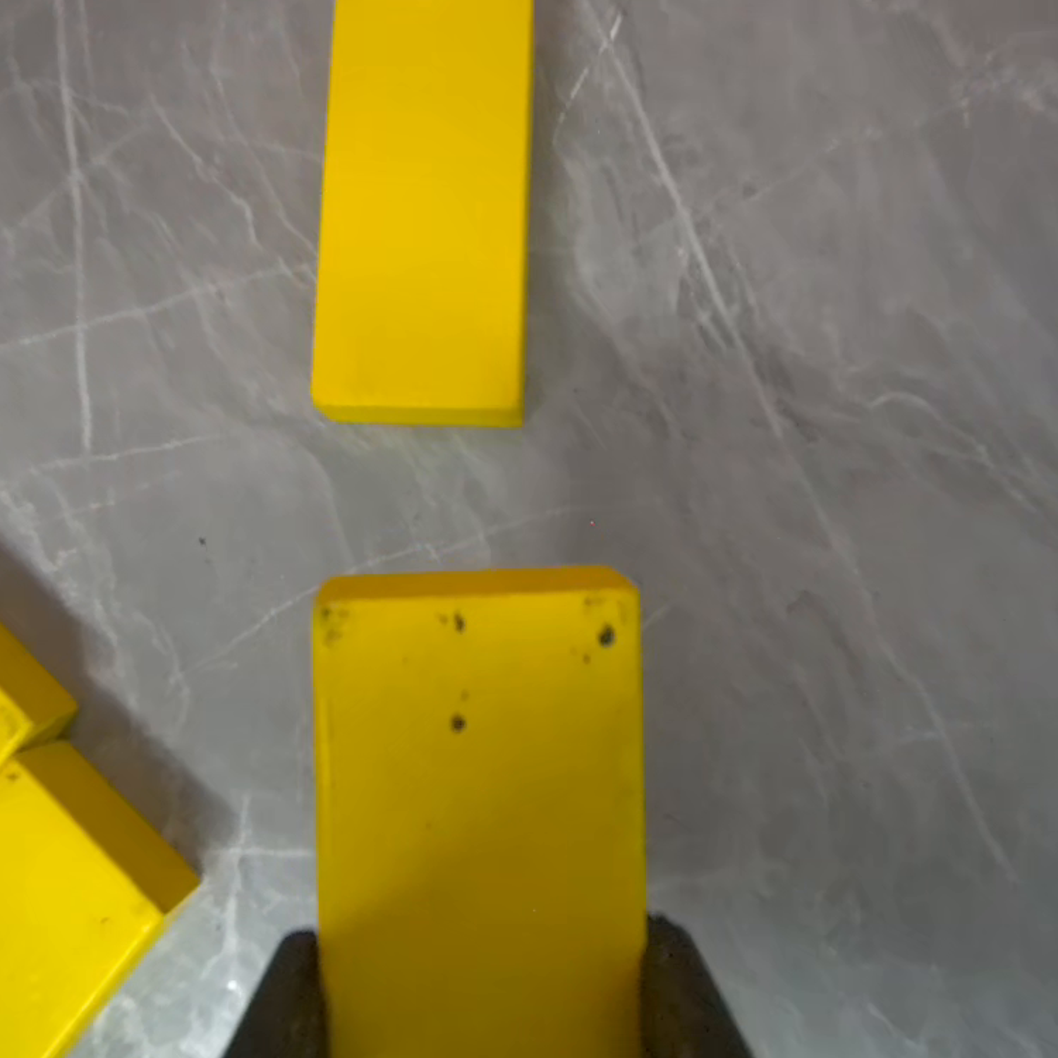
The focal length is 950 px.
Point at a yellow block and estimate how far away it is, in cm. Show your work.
Pixel: (480, 676)
Endpoints: (320, 936), (645, 929)
Apparent size = √((645 − 320)² + (936 − 929)²) = 325 px
True size ≈ 3.1 cm
Depth = focal length × true size ÷ apparent size = 950 × 3.1 ÷ 325 = 9.1 cm
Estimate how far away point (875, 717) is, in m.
0.14
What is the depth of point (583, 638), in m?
0.10
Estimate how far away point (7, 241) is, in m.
0.16
